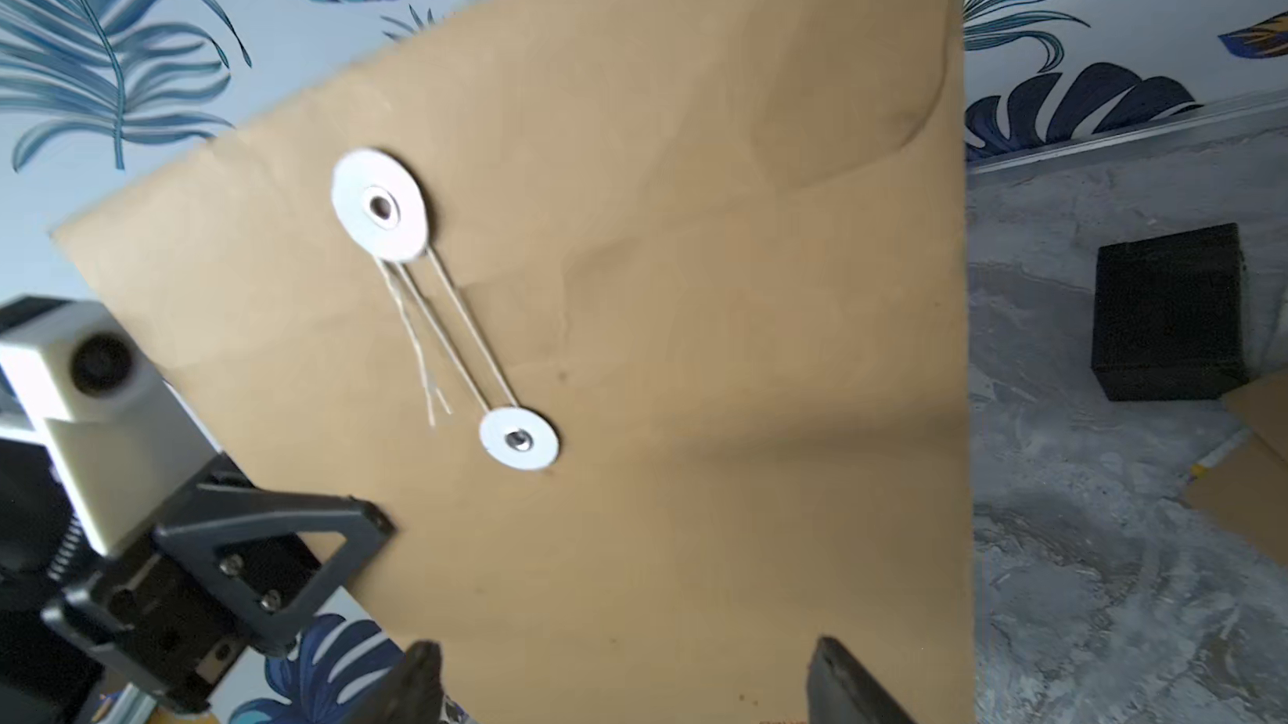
Question: Does the small disc at (517, 434) measure less than 1 centimetre from side to side?
Answer: no

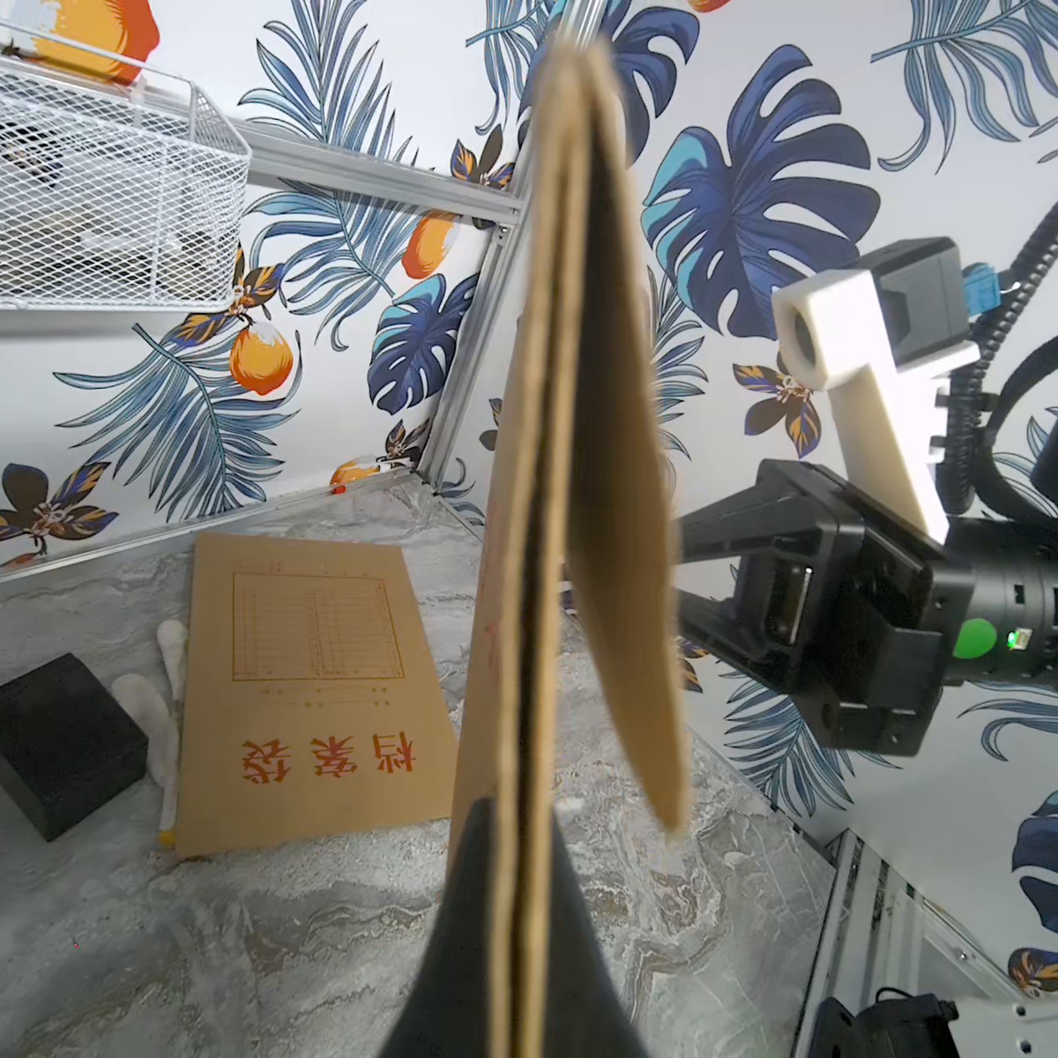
Question: Does the paper at (315, 714) measure less than 10 centimetres from side to side?
Answer: no

